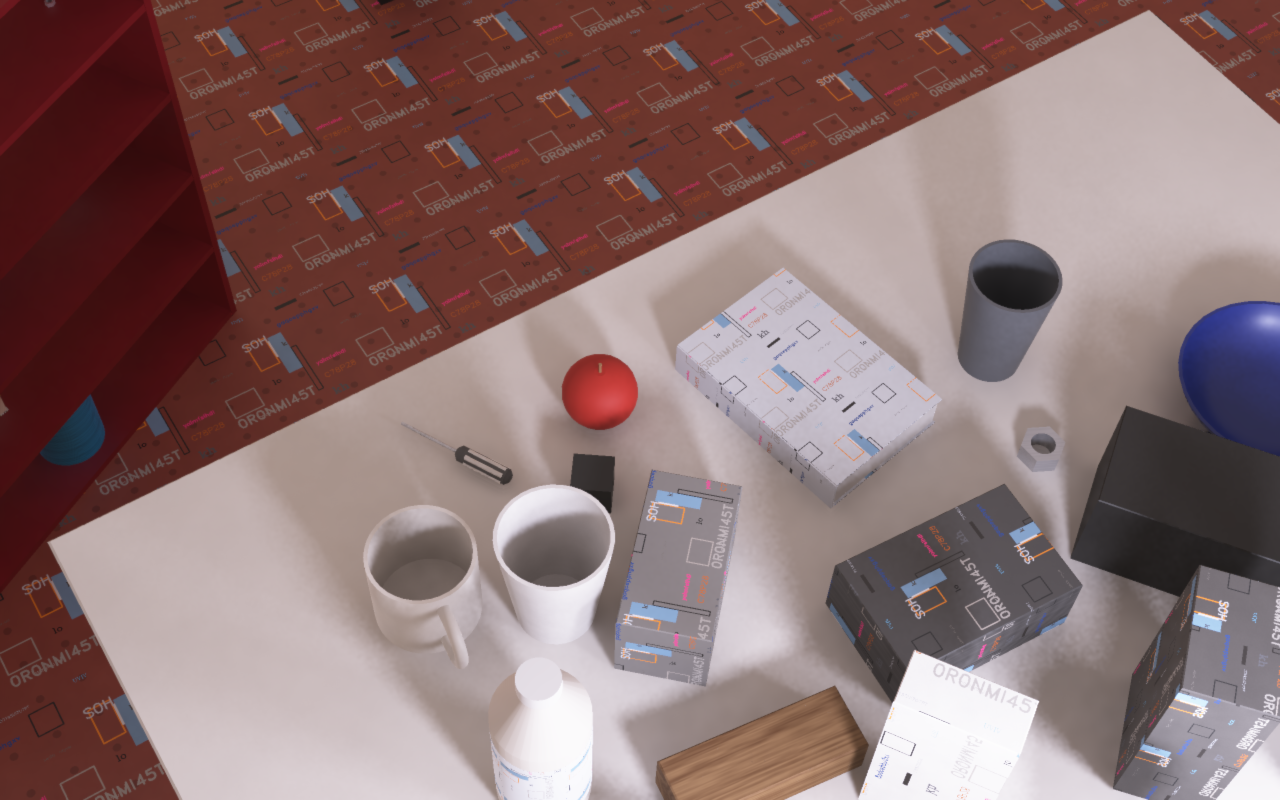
From the camera, how far is the box at (953, 589)? Measure in meters. Tell me briefly. Answer: Close to 1.25 m.
From the camera, how far is the book at (807, 386)? Measure in meters. Tell me briefly. Answer: Close to 1.38 m.
From the camera, how far is the block at (594, 477)? Measure in meters. Tell me briefly. Answer: Close to 1.33 m.
From the camera, how far is point (855, 612)? Measure in meters. Tell me briefly. Answer: Close to 1.26 m.
From the camera, how far is point (845, 407)? Measure in meters. Tell me briefly. Answer: Close to 1.37 m.
From the camera, how far is point (537, 454)? Measure in meters. Tell me briefly. Answer: Close to 1.38 m.
Please tell me the depth of point (817, 391) as seen from the camera. Measure in meters. Tell me briefly. Answer: Depth: 1.38 m.
